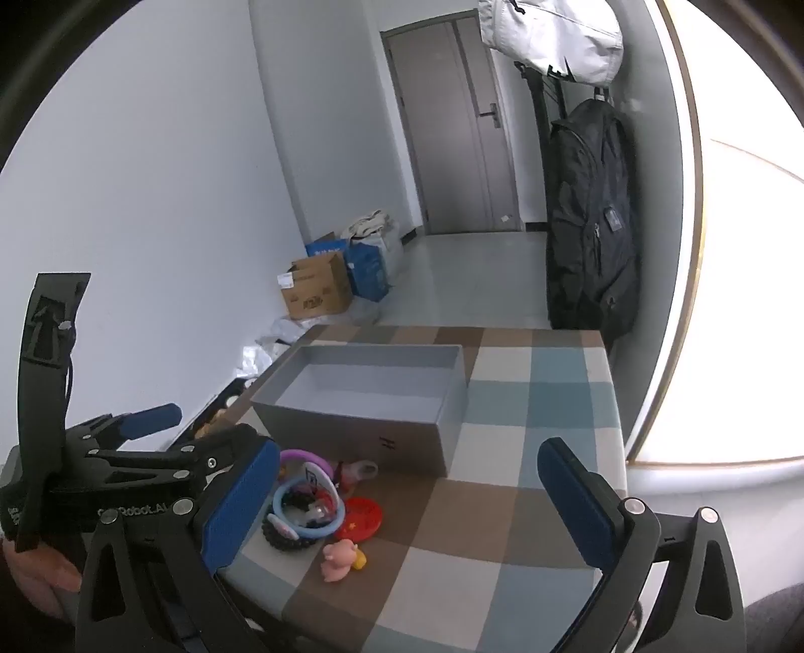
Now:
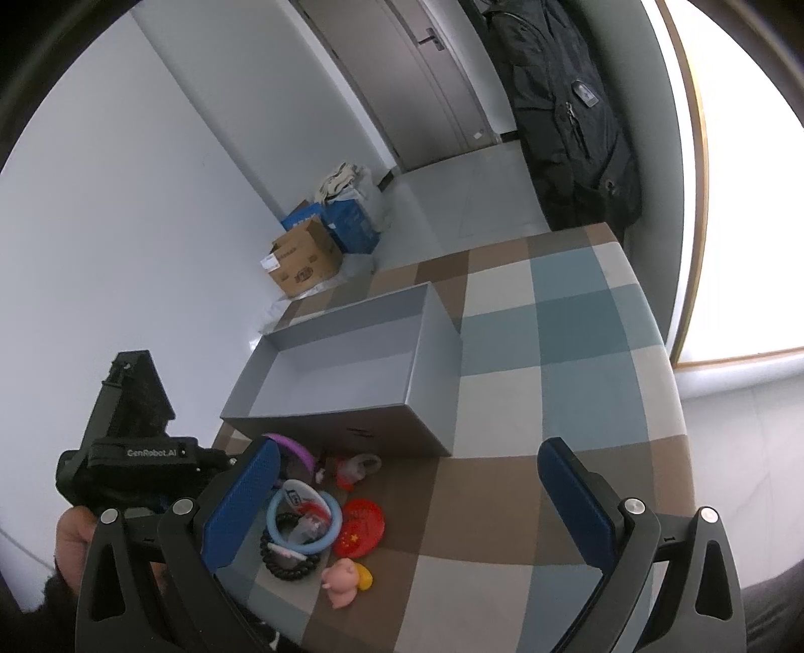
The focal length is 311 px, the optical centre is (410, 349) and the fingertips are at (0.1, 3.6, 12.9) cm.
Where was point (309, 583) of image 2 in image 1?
[303, 558]
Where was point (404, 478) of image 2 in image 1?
[405, 488]
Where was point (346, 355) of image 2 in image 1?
[369, 384]
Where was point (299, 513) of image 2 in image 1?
[312, 496]
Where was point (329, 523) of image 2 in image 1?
[334, 514]
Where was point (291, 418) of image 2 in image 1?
[325, 415]
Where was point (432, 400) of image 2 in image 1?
[447, 431]
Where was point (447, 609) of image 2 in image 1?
[429, 591]
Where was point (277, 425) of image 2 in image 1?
[307, 419]
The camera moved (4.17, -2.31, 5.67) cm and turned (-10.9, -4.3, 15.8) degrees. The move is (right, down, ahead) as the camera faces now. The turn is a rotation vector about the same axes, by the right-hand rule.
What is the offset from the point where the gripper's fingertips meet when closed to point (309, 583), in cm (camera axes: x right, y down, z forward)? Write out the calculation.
Match in image 1: (303, 558)
Lens distortion: too large to triangulate
Depth by eye ≈ 15.5 cm
Right of the camera ≈ -6.7 cm
Down from the camera ≈ 15.6 cm
Offset = (right, down, depth) - fingertips = (-6.7, 15.6, 15.5) - (0.1, 3.6, 12.9) = (-6.8, 12.0, 2.6) cm
If I closed now, would that point be between the fingertips? no
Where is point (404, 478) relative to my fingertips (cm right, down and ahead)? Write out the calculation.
Match in image 1: (405, 488)
Lens distortion: small
Without the rotation = (405, 488) rotated by (10.9, 4.3, -15.8) degrees = (456, 416)
Disparity in y = 416 - 478 = -62 px
Pixels from centre = 416 - 349 = 67 px
Depth = (focal length · move down - pixels from centre · move ahead) / disparity = (311 · (-2.31) - 67 · 5.67) / (-62) = (-718.41 - 379.89) / (-62) = -1098.3 / (-62) = 17.7 cm
Right of the camera ≈ -0.4 cm
Down from the camera ≈ 7.9 cm
Offset = (right, down, depth) - fingertips = (-0.4, 7.9, 17.7) - (0.1, 3.6, 12.9) = (-0.5, 4.3, 4.8) cm
If I closed now, would that point be between the fingertips? no
